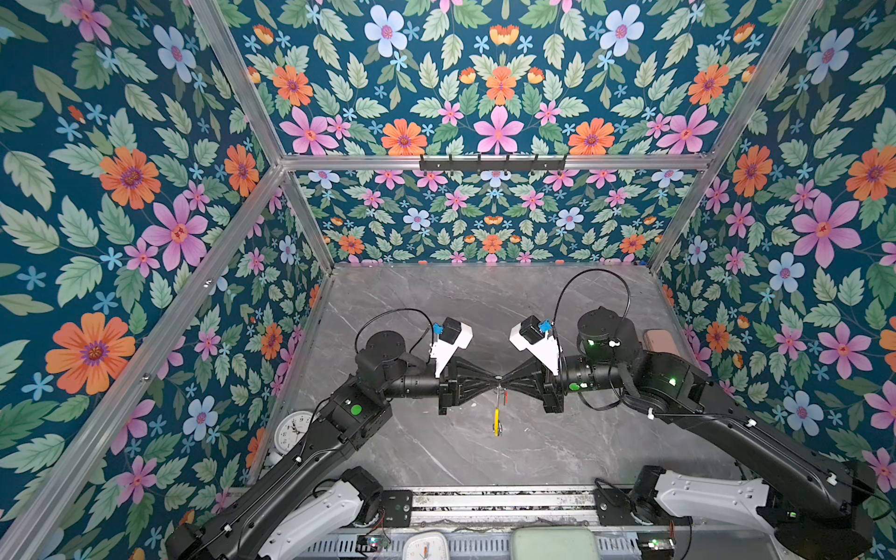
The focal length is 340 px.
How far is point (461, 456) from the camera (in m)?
0.83
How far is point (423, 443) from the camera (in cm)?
85.0
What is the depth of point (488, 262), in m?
1.27
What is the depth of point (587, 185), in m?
1.03
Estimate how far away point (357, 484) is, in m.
0.66
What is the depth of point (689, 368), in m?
0.46
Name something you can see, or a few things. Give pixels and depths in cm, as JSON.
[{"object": "aluminium front rail", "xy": [577, 497], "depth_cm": 77.2}]
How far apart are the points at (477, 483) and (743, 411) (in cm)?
57.2
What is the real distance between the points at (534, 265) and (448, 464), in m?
0.73
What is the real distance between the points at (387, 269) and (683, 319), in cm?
101.7
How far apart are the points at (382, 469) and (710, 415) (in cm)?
69.7
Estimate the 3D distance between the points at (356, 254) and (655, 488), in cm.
109.8
